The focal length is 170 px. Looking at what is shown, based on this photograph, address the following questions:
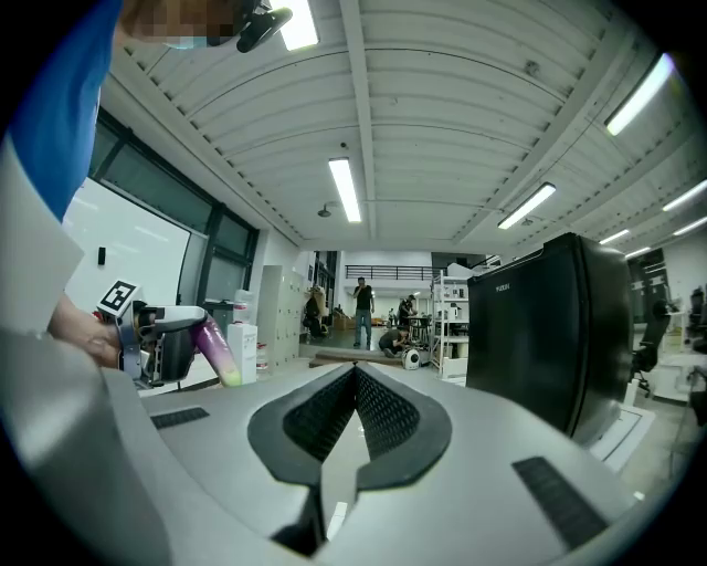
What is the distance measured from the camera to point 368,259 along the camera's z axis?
5922 millimetres

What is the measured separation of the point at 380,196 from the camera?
243.3 cm

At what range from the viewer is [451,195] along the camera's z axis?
218.9 cm

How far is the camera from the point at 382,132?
136.7cm

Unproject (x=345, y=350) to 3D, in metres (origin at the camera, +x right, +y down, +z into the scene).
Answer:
(-0.249, 1.537, 3.523)

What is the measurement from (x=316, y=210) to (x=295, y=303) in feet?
6.087

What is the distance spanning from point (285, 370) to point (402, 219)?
349.2cm

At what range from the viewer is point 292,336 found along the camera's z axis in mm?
3113

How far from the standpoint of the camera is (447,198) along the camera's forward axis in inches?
89.57

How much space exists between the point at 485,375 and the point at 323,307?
165.47 inches

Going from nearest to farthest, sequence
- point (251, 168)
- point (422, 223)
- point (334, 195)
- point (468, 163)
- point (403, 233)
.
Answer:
point (468, 163), point (251, 168), point (334, 195), point (422, 223), point (403, 233)

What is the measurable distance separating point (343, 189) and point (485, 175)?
1.903 m

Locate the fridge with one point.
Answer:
[552, 332]

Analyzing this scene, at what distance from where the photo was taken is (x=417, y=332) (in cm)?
535.7

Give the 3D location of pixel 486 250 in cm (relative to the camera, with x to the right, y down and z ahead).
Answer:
(322.6, -77.3, 349.1)

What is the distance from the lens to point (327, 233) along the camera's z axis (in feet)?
12.590

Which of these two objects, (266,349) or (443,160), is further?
(266,349)

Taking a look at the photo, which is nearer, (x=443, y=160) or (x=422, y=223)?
(x=443, y=160)
